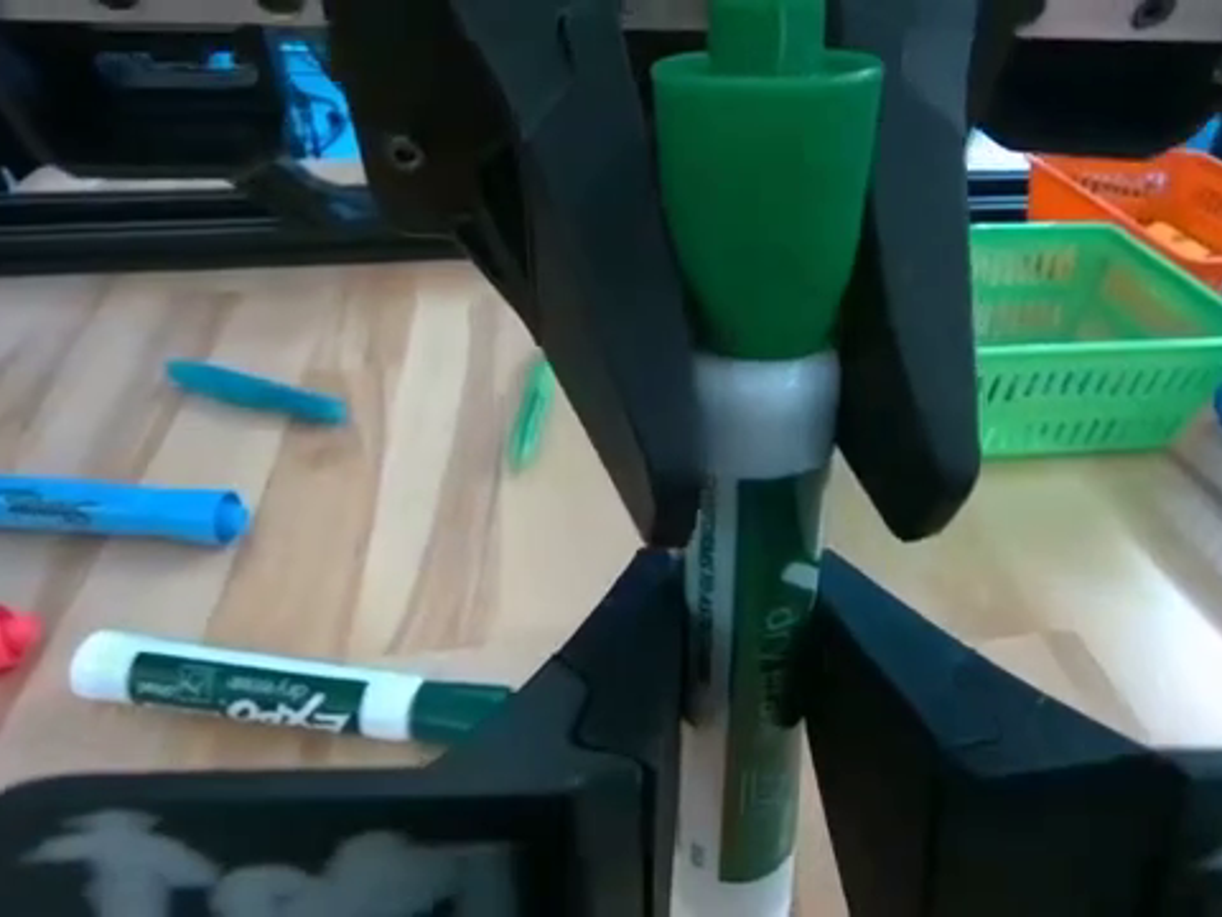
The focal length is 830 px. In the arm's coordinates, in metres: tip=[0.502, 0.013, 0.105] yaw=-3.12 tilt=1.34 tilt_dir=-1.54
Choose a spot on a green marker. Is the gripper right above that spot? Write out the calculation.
Green marker: pixel (770, 100)
Spot straight below the gripper: below the image
Offset right in the image ≈ -0.002 m
Offset up in the image ≈ -0.012 m, after correcting for the viewing angle (in raw pixels, the point is above the landing spot)
Image right, in the arm's axes = (cos(yaw), sin(yaw)) = (cos(-3.12), sin(-3.12)) = (-1.000, -0.022)
Image up, in the arm's axes = (-sin(yaw), cos(yaw)) = (0.022, -1.000)
Move = offset right × image right + offset up × image up = -0.002 × (-1.000, -0.022) + (-0.012) × (0.022, -1.000) = (0.002, 0.012) m
Target = tip + move = (0.502, 0.013) + (0.002, 0.012) = (0.504, 0.025) m
Distance to move = √(0.002² + 0.012²) = 0.012 m
Lined up (within 0.02 m)? 0.012 < 0.02, so yes
